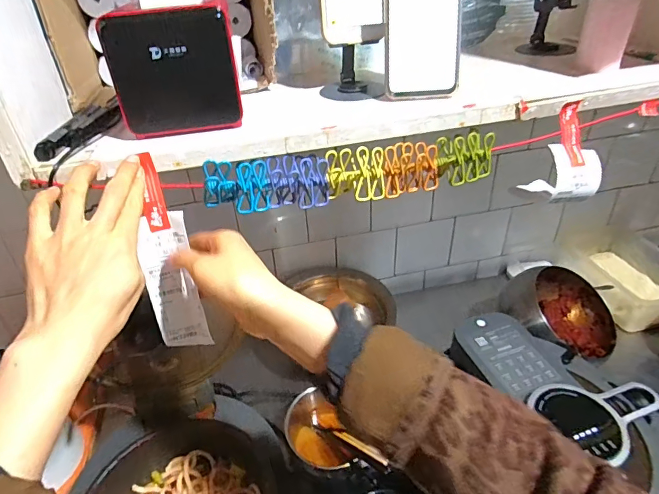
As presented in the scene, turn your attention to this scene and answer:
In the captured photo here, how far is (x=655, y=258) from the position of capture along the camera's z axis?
1148 mm

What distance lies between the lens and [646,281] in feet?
3.82

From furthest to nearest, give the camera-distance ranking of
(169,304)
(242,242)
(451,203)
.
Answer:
(451,203) > (169,304) > (242,242)

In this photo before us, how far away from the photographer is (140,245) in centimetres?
40.0

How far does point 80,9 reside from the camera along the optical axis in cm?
51.4

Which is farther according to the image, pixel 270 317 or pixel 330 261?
pixel 330 261

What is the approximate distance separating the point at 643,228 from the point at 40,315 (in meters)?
1.58

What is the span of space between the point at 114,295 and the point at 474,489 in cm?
28.5

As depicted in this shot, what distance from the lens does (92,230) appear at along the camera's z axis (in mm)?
322

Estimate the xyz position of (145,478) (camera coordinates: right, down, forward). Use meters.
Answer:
(-0.293, 0.366, 0.667)

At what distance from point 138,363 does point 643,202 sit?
55.67 inches

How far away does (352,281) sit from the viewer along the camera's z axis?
991 mm

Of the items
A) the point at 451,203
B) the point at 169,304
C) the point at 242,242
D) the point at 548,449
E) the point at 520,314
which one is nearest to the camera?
the point at 548,449

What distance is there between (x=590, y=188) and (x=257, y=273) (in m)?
0.38

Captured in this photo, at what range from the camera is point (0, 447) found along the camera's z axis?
9.81 inches

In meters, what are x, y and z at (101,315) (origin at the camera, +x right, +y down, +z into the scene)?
(-0.172, 0.051, 0.308)

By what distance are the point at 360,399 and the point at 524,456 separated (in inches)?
4.28

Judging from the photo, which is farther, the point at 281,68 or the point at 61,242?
the point at 281,68

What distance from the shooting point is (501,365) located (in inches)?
26.70

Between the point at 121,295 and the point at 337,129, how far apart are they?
0.814 feet

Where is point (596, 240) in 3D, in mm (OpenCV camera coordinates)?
(775, -20, 1258)

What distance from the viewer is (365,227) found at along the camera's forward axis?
1015 millimetres
